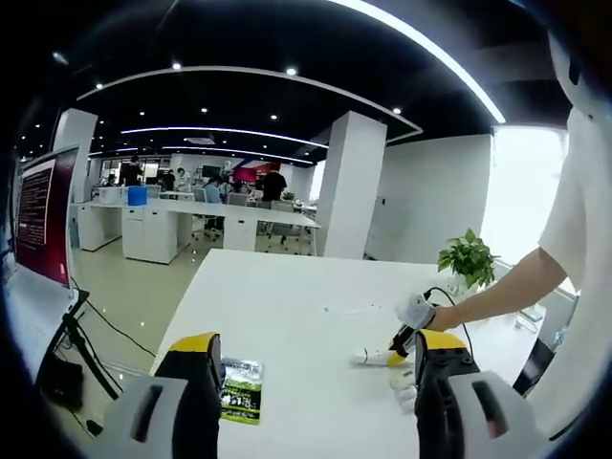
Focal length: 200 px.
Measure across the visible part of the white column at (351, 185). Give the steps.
Real size ≈ 85.1 cm
Opposite edges: (322, 181), (376, 190)
Apparent size = √((376 - 322)² + (190 - 181)²) = 55 px
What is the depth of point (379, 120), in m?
2.804
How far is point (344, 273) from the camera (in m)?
1.032
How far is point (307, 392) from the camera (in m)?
0.322
